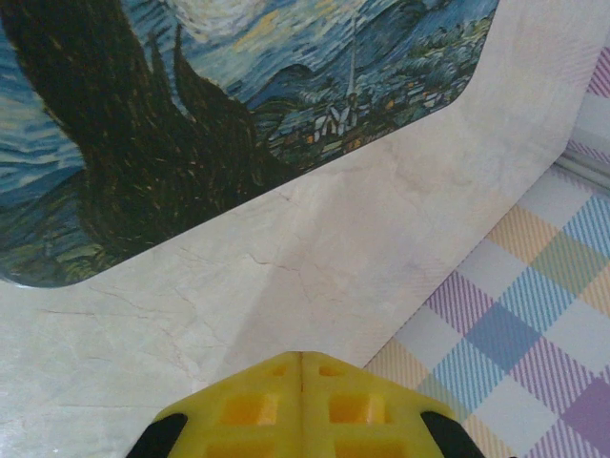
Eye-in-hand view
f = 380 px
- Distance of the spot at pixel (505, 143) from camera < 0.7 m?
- yes
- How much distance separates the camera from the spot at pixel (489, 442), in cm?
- approx. 59.9 cm
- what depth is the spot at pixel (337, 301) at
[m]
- approx. 0.403 m
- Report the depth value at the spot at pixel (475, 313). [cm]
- approx. 67.9 cm
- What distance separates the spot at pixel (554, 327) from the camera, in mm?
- approx. 625 mm
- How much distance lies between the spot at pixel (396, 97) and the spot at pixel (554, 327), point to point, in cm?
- approx. 66.8 cm
